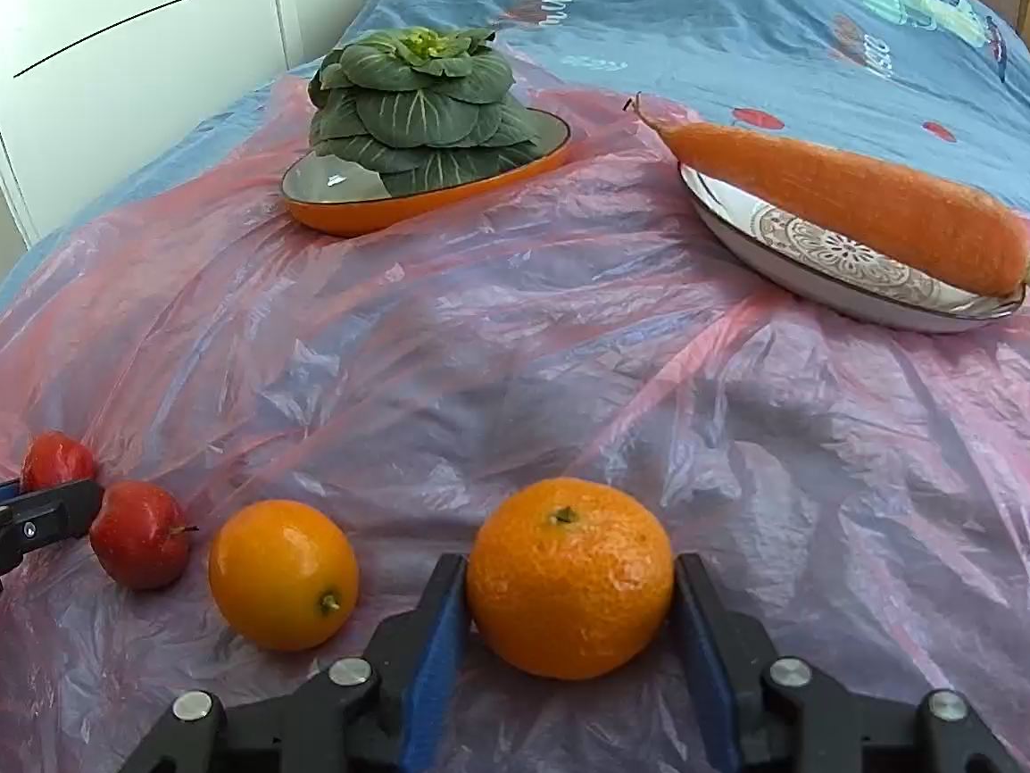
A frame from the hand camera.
What's the grasp width for the bumpy mandarin at pixel (569, 578)? Roughly is fine. Say it as you would aloud.
four centimetres
Which one is more distant from the lens: the bumpy mandarin at pixel (569, 578) or the carrot at pixel (852, 202)?
the carrot
